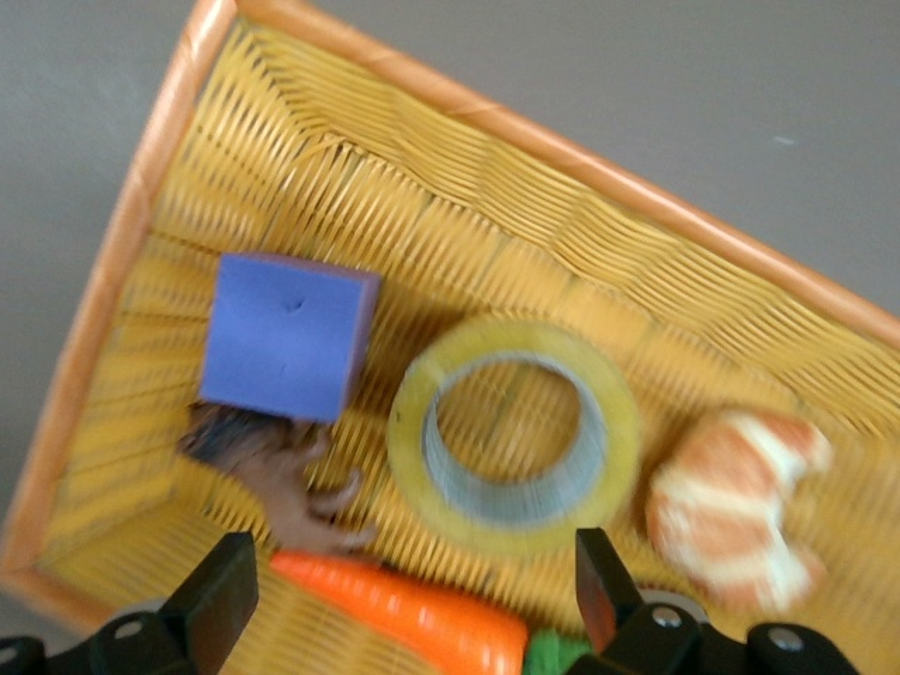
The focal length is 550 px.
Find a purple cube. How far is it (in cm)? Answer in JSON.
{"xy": [287, 338], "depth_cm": 22.4}
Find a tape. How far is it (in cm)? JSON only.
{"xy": [418, 421], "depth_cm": 24.0}
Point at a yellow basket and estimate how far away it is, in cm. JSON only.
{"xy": [155, 213], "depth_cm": 22.0}
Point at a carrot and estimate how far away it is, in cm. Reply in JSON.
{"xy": [409, 612], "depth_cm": 27.9}
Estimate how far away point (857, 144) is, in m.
0.265
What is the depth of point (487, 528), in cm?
24.8
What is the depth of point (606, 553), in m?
0.132
